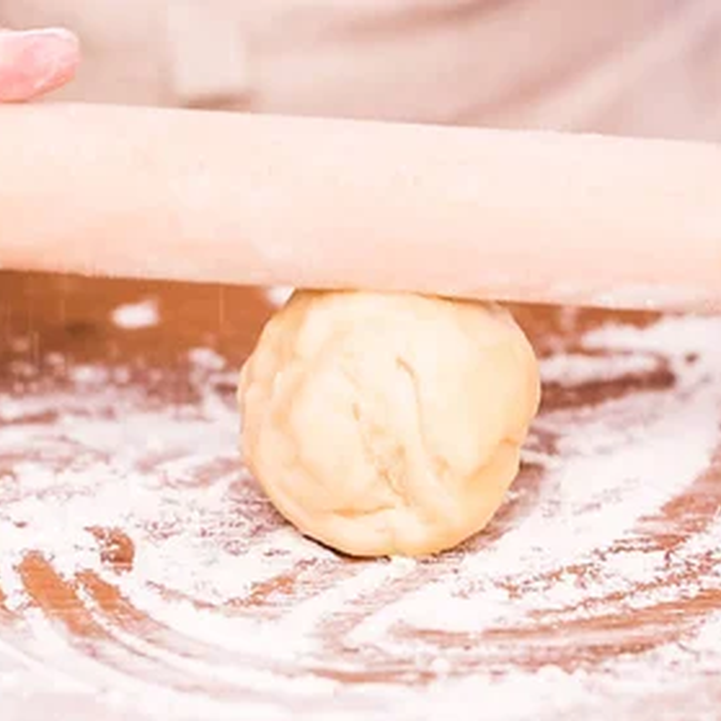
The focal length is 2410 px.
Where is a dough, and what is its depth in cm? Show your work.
Position in the image: (388, 417)
Endpoints: (241, 425), (536, 409)
Apparent size = sqrt((536 - 241)**2 + (425 - 409)**2) = 295 px
True size ~ 8.0 cm
Distance from the camera = focal length * true size / apparent size = 2410 * 8.0 / 295 = 65.4 cm
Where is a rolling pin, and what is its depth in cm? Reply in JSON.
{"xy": [383, 213], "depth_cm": 63.3}
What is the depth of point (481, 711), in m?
0.58
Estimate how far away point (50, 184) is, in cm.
64.2
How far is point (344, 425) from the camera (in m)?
0.65
